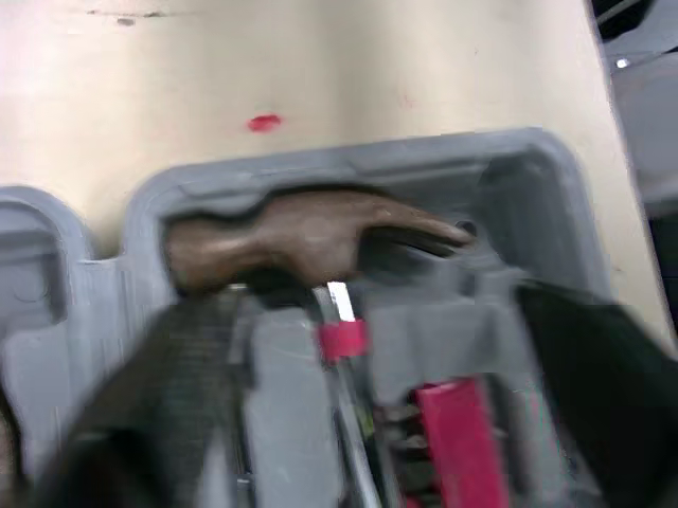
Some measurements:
Prompt: From the camera, how far is point x=234, y=292 in cm?
Response: I'd estimate 9.9cm.

Prompt: How far is it from point x=531, y=166 over to the hammer @ x=308, y=238 in cm?
Response: Somewhere around 6.3cm.

Prompt: What's the spatial distance between point x=94, y=113 and point x=316, y=54 in cm?
Response: roughly 6.4cm

